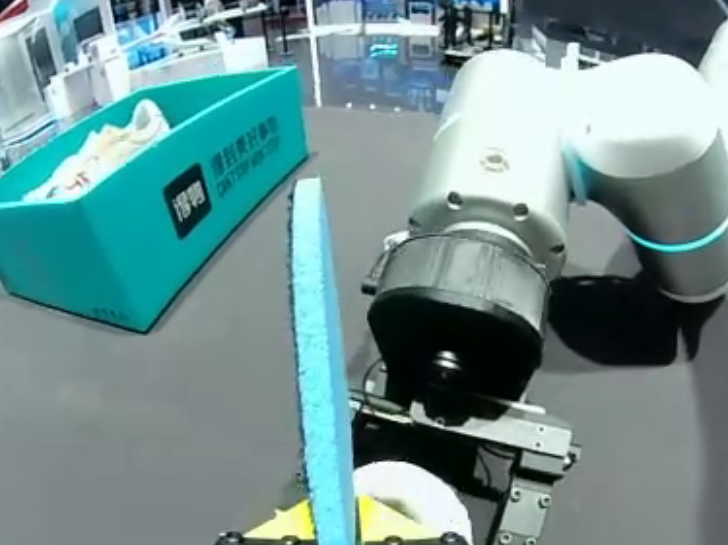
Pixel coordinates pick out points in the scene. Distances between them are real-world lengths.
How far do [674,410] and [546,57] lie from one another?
205.0cm

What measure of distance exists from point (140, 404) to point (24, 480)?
128mm

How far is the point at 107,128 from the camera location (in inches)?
17.33

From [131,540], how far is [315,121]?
0.70m

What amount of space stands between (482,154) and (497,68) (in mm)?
103

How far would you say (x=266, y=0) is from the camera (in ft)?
16.98

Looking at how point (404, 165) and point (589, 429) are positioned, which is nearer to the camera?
point (589, 429)

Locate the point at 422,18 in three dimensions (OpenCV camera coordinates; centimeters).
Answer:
(81.5, -371.4, 506.7)

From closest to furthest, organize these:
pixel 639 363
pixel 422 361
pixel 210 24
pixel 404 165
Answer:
pixel 422 361 → pixel 639 363 → pixel 404 165 → pixel 210 24

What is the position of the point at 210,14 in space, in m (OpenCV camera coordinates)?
(-1.991, -3.596, 4.483)

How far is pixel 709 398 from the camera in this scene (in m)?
0.24

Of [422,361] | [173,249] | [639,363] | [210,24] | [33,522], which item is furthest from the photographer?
[210,24]

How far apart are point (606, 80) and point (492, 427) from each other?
0.723 ft

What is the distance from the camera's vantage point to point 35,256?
301mm

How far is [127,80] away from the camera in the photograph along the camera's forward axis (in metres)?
4.26

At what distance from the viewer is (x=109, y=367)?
29.7cm

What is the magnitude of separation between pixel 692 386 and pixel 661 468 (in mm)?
95

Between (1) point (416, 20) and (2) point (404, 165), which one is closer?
(2) point (404, 165)

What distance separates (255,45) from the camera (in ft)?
15.37

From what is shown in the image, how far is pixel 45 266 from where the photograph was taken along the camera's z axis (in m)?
0.31

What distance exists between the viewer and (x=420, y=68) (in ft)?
15.21

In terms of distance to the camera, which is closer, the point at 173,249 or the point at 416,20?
the point at 173,249

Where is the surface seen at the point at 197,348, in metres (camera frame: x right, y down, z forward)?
(-0.135, 0.058, 0.310)
